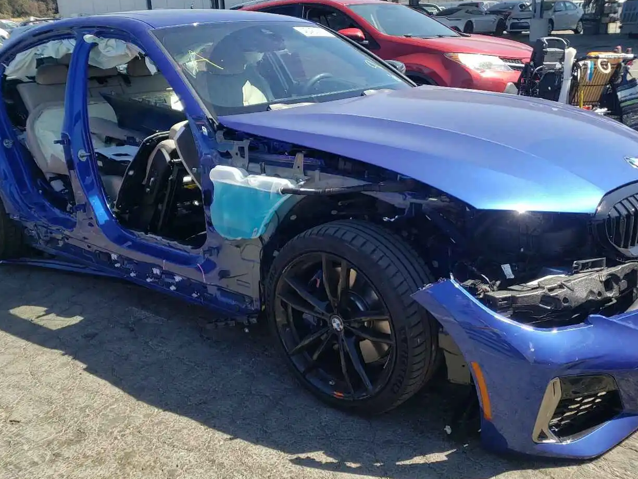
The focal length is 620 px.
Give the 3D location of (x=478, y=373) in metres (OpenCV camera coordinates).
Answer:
(0.57, 0.48, 2.21)

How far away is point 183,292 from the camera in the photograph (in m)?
3.30

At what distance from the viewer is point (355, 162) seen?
102 inches

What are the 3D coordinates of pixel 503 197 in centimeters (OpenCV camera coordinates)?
(67, -15, 223)

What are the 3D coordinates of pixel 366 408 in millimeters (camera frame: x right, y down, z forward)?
(201, 709, 2604)

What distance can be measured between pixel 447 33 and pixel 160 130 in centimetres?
548

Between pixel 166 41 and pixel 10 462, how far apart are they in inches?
85.7

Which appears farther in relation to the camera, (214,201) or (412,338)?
(214,201)

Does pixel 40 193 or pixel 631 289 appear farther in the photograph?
pixel 40 193

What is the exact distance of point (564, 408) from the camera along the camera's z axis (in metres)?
2.29

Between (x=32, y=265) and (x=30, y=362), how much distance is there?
137 centimetres

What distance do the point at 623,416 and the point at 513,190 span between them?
935 mm

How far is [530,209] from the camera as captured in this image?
2210 millimetres

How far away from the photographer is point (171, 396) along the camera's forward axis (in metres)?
2.94

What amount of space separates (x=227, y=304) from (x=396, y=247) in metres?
1.05

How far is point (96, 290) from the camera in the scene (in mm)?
4199

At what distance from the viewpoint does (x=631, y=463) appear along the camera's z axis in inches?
92.4

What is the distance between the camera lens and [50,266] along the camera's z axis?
435 cm

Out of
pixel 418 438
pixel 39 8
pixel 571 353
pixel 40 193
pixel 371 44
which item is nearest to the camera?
pixel 571 353

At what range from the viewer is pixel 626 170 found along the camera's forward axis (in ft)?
8.32

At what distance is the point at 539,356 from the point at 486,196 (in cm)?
58

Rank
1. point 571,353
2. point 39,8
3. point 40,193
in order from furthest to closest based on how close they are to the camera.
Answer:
point 39,8, point 40,193, point 571,353
